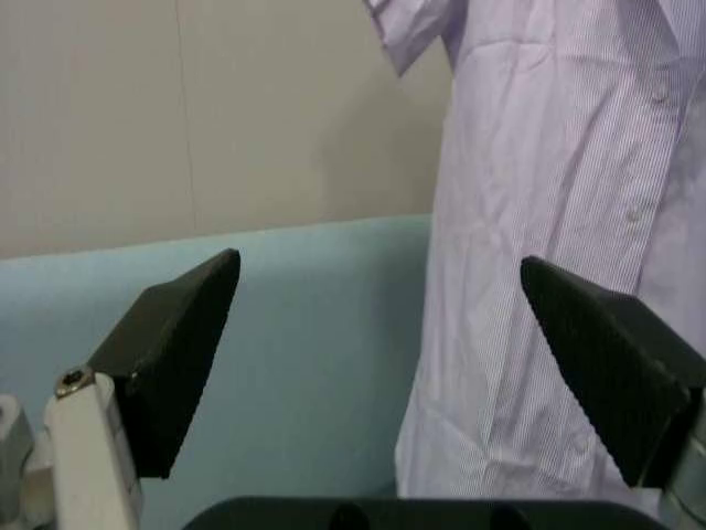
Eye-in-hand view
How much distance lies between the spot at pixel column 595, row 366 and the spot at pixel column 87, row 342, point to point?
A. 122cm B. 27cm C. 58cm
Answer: C
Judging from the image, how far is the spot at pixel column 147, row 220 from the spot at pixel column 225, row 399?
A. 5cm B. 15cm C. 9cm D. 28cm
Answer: D
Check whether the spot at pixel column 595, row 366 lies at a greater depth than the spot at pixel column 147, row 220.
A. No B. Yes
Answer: A
